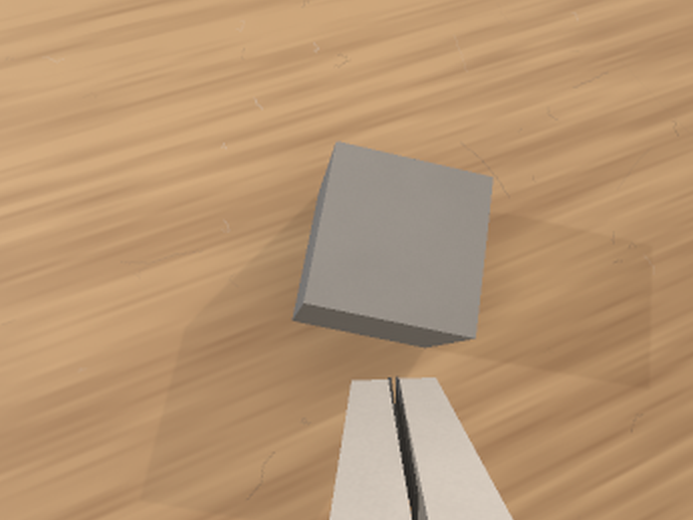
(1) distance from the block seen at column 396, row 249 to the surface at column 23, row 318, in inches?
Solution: 5
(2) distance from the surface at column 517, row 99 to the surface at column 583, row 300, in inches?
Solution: 3
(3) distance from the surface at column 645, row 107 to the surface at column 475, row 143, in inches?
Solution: 3
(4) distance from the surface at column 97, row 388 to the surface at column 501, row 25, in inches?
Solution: 8
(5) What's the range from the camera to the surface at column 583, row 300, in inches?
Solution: 9
